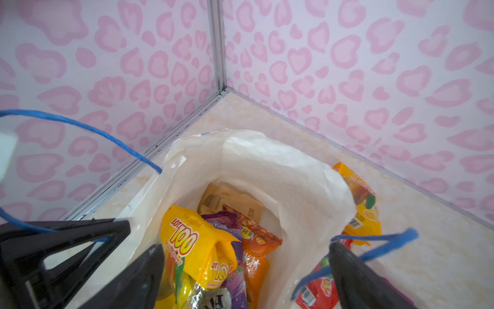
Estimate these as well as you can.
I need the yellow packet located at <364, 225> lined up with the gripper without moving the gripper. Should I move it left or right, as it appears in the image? Left
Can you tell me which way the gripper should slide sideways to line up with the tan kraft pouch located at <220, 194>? Left
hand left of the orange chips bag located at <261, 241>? Yes
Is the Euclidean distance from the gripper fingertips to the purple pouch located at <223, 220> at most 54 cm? Yes
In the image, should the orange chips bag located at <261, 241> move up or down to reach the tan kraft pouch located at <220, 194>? Up
